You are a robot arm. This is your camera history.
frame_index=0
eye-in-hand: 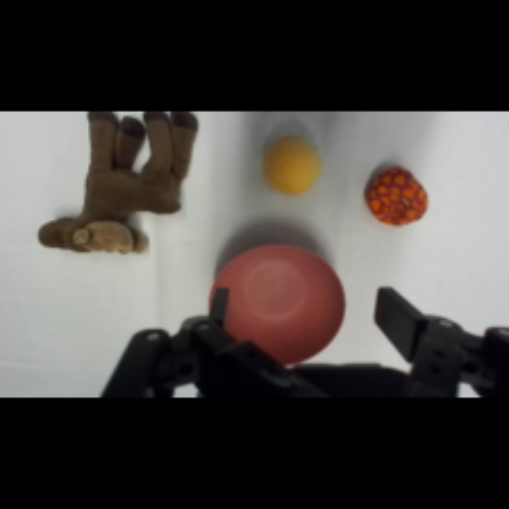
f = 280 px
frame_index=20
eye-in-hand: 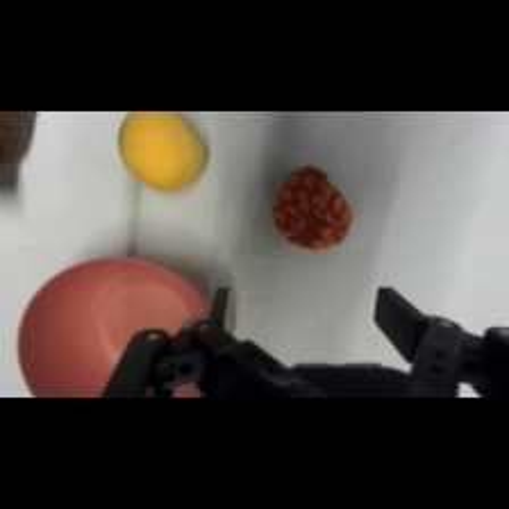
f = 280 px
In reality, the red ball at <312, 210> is 0.06m wide.
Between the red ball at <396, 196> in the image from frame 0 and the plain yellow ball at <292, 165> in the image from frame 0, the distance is 0.13m.
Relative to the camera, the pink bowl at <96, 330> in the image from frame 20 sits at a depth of 0.28m.
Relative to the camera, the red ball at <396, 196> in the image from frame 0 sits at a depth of 0.32m.
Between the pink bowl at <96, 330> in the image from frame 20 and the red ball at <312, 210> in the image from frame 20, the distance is 0.24m.
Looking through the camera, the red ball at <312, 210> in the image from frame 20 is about 0.22m away.
